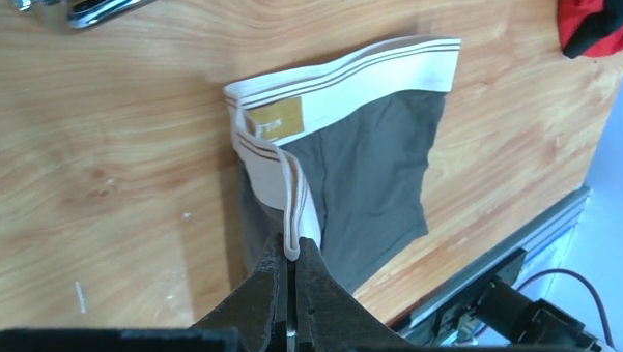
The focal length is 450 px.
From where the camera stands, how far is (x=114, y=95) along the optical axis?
202 mm

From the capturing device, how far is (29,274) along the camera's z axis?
21.0 cm

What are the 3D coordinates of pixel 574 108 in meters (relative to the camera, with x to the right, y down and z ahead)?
(0.325, -0.084, 0.565)

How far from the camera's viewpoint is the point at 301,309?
0.284 feet

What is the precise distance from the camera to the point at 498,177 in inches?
20.05

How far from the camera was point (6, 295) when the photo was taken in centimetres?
20.7

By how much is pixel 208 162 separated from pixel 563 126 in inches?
19.40

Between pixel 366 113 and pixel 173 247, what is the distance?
15.5 centimetres

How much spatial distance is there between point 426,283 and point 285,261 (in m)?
0.428

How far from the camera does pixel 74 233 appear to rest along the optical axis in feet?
0.710

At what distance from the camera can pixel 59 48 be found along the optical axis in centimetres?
18.0

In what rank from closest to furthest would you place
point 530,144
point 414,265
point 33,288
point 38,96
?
point 38,96, point 33,288, point 414,265, point 530,144

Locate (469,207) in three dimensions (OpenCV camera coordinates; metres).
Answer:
(0.172, 0.035, 0.496)

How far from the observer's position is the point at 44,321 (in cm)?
22.5

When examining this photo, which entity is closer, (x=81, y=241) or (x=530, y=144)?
(x=81, y=241)

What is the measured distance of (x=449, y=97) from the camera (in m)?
0.377

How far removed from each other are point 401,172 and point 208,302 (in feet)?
0.599

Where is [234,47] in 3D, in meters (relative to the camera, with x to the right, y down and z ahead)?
(-0.040, -0.066, 0.231)

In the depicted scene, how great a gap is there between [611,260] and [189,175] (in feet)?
2.674

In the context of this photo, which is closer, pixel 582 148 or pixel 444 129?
pixel 444 129

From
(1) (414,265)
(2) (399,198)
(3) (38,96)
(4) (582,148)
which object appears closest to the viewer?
(3) (38,96)

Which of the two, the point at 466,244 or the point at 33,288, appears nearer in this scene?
the point at 33,288

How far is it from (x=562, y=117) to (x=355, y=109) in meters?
0.374
